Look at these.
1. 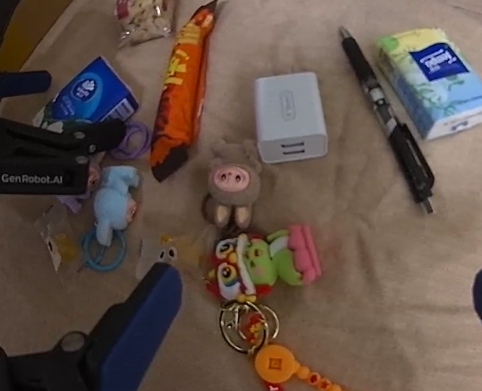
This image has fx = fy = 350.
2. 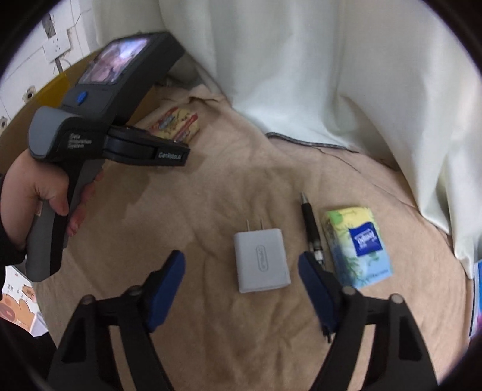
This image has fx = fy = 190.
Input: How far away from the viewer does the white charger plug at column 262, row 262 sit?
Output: 0.128 m.
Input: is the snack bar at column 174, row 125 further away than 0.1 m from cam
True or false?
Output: True.
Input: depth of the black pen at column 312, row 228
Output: 0.153 m.
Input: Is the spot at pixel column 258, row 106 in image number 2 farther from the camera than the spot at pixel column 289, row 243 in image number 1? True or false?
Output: True.
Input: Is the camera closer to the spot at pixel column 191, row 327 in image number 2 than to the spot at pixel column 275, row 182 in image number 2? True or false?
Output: True.
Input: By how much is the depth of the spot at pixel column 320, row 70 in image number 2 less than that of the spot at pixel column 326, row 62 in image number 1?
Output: 0.065 m.
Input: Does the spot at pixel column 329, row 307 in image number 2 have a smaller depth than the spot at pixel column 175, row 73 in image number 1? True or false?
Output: True.
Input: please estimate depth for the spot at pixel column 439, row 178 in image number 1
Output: 0.192 m.
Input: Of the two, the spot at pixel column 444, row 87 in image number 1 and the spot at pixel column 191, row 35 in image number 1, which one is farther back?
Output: The spot at pixel column 191, row 35 in image number 1.
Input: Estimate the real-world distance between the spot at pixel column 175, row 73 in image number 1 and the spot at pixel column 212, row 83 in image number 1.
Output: 0.033 m.
